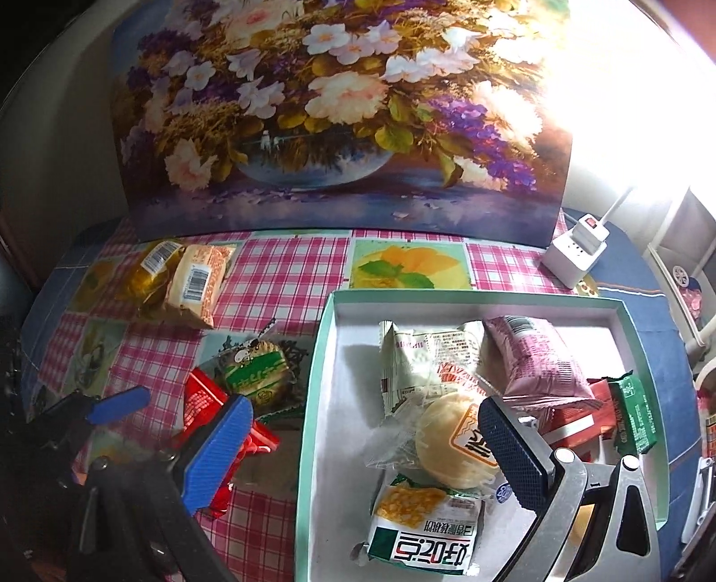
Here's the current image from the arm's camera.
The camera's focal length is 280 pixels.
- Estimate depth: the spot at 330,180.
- 26.2 cm
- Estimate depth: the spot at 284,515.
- 14.1 cm
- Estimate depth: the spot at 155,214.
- 29.8 cm
